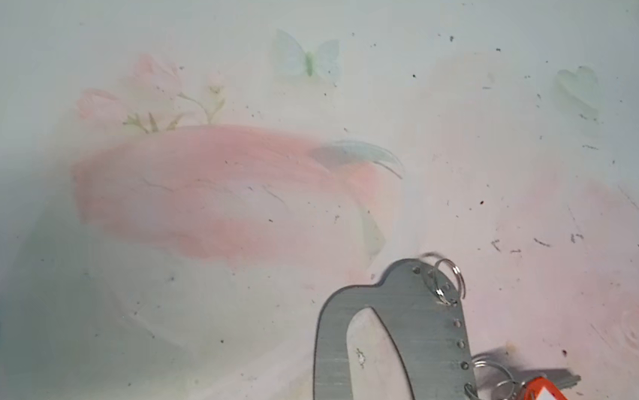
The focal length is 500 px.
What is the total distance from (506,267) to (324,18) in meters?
0.179

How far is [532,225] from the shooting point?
0.325 m

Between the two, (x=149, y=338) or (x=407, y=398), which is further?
(x=407, y=398)

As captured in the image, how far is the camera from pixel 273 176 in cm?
27.6

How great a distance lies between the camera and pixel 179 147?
264 millimetres

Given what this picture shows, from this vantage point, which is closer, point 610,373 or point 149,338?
point 149,338

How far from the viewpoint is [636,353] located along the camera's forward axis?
12.23 inches

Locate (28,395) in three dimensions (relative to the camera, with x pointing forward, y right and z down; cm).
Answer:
(18.8, -12.2, 7.6)

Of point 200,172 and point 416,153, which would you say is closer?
point 200,172

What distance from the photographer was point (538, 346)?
29.0 cm

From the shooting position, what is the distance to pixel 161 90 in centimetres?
27.5

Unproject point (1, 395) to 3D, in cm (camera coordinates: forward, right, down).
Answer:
(18.4, -13.2, 7.6)

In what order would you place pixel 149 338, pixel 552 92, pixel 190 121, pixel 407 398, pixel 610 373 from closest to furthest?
pixel 149 338 < pixel 407 398 < pixel 190 121 < pixel 610 373 < pixel 552 92

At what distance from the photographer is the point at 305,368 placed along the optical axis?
0.237 metres

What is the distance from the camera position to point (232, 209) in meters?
0.259

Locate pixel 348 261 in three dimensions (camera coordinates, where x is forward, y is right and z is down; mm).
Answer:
(270, 12, 32)

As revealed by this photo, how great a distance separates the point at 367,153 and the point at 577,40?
20.5 cm

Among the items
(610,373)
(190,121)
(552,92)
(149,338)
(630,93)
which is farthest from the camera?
(630,93)

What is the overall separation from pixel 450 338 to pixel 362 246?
0.204 ft

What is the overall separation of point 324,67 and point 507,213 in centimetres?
13.6

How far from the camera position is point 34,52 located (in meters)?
0.257

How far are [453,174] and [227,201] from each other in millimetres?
140

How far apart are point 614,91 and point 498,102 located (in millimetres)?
99
